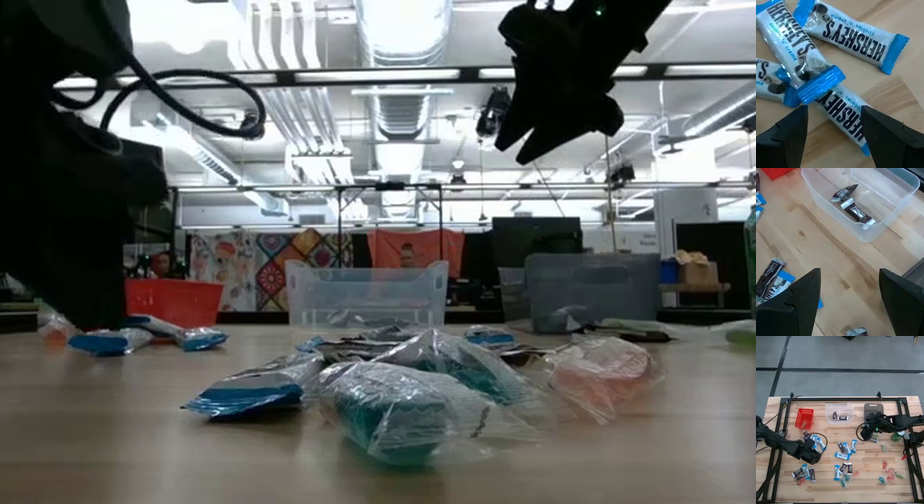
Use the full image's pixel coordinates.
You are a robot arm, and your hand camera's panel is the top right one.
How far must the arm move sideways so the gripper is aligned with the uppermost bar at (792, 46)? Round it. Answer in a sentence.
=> The TCP must translate sideways to align with the uppermost bar at (792, 46), by 3 centimeters to the left.
